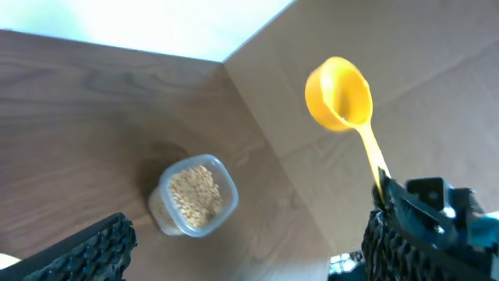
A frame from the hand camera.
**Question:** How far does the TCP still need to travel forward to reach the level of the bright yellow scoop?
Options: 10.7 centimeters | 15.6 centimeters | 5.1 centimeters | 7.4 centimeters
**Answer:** 15.6 centimeters

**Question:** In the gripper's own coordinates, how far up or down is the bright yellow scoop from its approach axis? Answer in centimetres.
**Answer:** up by 0.4 centimeters

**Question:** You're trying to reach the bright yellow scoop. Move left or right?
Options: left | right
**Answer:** right

